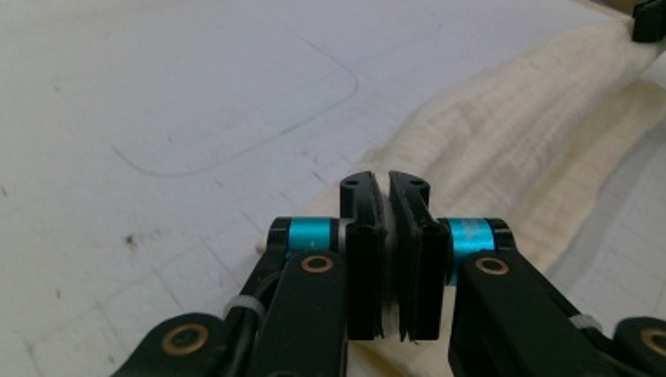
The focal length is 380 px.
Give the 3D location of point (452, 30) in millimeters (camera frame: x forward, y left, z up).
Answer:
(311, -100, 132)

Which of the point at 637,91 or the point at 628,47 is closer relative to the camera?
the point at 628,47

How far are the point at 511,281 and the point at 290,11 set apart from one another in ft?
0.934

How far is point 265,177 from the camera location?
0.569ft

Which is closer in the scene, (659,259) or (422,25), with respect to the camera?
(659,259)

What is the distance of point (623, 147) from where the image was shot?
0.228 meters

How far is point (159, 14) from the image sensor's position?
26.4 cm

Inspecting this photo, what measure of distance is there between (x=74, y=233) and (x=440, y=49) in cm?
25.9

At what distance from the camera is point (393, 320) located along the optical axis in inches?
3.47

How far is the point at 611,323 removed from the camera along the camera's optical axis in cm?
14.4

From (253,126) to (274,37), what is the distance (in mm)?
99

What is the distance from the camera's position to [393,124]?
21.2 cm

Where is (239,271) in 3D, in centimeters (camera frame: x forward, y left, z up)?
(14.0, 3.4, -3.0)

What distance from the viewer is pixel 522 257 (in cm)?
7.5

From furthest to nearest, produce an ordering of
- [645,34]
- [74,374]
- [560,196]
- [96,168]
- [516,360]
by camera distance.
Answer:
1. [645,34]
2. [560,196]
3. [96,168]
4. [74,374]
5. [516,360]

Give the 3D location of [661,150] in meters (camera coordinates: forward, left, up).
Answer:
(0.232, -0.208, 0.024)

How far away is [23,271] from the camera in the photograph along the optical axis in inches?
5.12

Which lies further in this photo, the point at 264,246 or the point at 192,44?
the point at 192,44

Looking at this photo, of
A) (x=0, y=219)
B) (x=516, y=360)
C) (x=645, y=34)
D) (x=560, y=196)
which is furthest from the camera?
(x=645, y=34)

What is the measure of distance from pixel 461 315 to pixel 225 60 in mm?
215

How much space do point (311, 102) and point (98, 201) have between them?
117 mm

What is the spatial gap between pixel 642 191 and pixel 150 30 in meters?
0.313

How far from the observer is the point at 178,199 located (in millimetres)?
159
